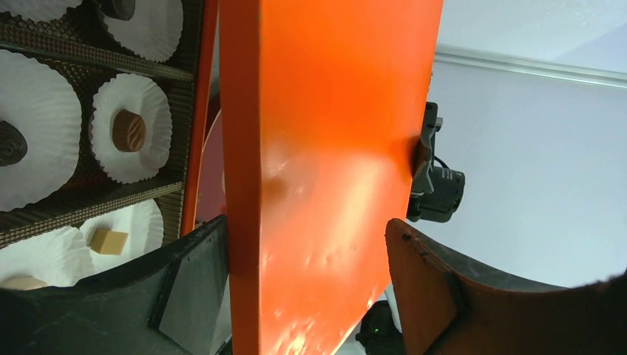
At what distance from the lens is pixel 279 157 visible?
125 millimetres

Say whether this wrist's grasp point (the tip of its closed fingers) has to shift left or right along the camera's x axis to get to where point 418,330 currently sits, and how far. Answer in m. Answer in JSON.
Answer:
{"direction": "right", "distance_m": 0.035}

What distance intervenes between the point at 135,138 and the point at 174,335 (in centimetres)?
23.9

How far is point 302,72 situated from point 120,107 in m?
0.213

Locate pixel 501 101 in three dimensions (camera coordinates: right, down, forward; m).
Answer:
(0.497, -0.205, 0.836)

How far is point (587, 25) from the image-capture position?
58.0 cm

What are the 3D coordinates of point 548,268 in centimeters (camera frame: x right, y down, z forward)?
(62.5, 23.7, 83.8)

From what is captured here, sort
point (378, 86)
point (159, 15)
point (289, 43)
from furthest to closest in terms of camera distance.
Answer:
point (159, 15) → point (378, 86) → point (289, 43)

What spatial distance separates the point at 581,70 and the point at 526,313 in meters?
1.024

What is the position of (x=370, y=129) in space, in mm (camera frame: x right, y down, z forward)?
(34, -30, 187)

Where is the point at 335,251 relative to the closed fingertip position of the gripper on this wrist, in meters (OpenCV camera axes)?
(0.015, 0.025, 0.038)

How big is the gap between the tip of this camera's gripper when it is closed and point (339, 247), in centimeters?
5.0

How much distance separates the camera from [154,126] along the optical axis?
0.305m

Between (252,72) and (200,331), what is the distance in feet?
0.288

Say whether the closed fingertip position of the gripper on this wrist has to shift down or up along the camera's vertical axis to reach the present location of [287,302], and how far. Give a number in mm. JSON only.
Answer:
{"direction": "down", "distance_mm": 42}

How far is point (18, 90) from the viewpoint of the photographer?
187 millimetres

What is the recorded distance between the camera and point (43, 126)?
8.23 inches

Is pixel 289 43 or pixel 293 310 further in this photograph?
pixel 293 310

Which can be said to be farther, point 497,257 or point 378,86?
point 497,257

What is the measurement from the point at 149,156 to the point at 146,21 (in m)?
0.118

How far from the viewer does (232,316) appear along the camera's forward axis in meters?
0.143

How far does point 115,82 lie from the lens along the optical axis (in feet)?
0.819

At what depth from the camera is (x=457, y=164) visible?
0.871 m

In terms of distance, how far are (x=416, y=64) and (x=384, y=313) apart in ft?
1.577

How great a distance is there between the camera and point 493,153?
2.782 ft

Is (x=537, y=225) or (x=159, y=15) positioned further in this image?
(x=537, y=225)

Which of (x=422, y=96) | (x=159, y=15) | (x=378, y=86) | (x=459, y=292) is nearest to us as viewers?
(x=459, y=292)
